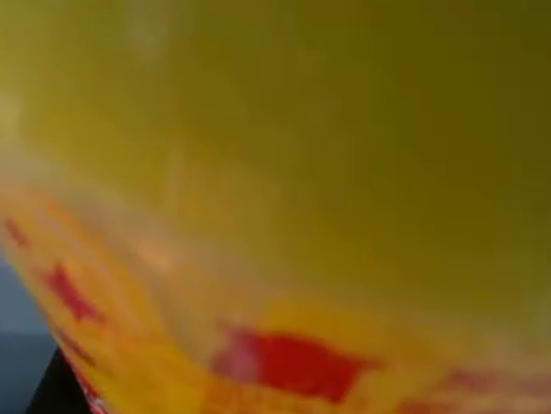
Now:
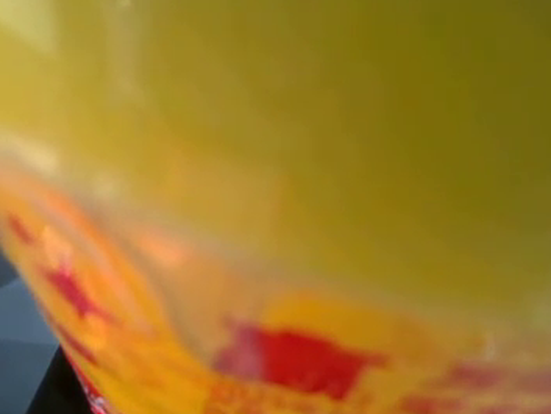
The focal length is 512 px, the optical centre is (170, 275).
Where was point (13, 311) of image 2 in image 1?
out of view
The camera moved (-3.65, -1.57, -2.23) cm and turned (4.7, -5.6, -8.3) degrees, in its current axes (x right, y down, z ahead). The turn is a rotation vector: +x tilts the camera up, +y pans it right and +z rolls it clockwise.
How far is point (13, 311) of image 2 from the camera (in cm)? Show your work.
In image 1: out of view, so can't triangulate
Depth by eye: about 29.1 cm
